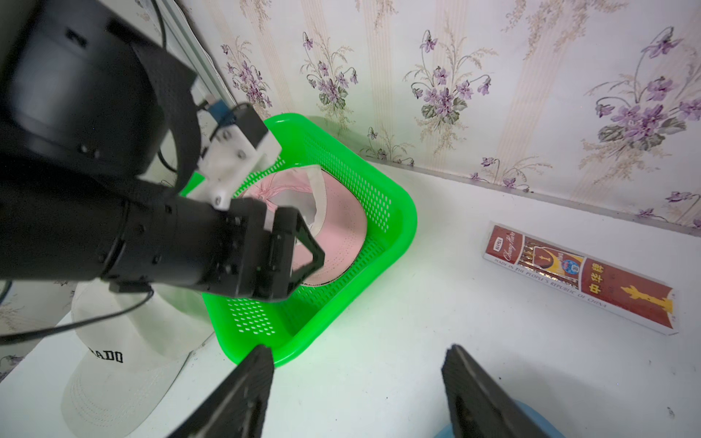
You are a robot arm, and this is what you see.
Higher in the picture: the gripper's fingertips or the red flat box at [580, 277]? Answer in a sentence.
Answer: In the picture, the red flat box at [580, 277] appears higher than the gripper's fingertips.
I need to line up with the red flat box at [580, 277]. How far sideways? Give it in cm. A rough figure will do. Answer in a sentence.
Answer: Lining my fingers up with the red flat box at [580, 277] takes a sideways move of 28 centimetres right.
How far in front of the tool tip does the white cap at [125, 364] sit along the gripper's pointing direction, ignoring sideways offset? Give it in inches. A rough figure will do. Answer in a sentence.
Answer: The along-axis distance from the fingertips to the white cap at [125, 364] works out to 6 inches.
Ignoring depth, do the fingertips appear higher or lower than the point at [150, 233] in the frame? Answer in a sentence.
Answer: In the frame, the fingertips appear lower than the point at [150, 233].
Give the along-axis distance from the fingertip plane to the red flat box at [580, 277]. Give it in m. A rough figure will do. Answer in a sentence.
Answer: The fingertips would draw even with the red flat box at [580, 277] after a forward move of 0.18 metres.
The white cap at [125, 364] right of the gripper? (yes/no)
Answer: No
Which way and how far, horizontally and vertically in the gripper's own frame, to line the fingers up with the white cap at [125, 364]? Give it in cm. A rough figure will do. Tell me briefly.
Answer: Go 30 centimetres left and 22 centimetres down.
